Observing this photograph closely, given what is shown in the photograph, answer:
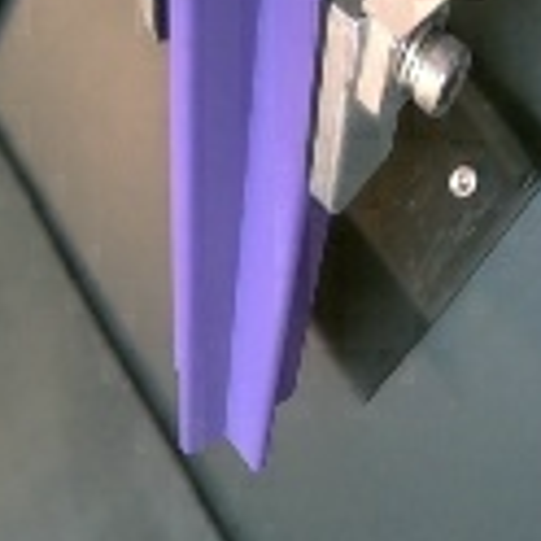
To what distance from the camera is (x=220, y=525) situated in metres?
0.384

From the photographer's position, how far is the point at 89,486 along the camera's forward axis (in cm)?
37.5

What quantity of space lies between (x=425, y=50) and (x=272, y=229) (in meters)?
0.057

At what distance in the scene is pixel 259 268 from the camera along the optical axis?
6.37 inches

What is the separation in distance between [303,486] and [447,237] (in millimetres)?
126

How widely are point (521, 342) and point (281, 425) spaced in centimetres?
12.4

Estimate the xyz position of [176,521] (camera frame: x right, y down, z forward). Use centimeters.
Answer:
(-5.1, 10.1, 37.3)

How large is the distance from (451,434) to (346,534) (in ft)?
0.227

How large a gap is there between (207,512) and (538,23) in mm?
247

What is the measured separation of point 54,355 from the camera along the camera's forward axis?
393 millimetres

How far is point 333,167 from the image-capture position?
126mm

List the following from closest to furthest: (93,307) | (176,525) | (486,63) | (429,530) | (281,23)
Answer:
(281,23) → (486,63) → (429,530) → (176,525) → (93,307)

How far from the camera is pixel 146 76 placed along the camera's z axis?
37.1 cm

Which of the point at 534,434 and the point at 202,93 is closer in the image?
the point at 202,93

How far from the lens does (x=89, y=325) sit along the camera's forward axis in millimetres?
399

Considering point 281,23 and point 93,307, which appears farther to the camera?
point 93,307

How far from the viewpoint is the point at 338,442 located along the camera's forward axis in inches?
13.51

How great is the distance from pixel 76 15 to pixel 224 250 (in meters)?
0.274

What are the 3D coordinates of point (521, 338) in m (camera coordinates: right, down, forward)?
(0.105, 0.021, 0.295)

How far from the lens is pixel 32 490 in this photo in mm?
372

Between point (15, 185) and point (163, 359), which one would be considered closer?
point (163, 359)

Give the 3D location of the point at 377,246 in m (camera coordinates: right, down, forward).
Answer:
(0.048, -0.009, 0.312)

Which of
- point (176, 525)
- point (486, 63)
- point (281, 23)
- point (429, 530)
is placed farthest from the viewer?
point (176, 525)
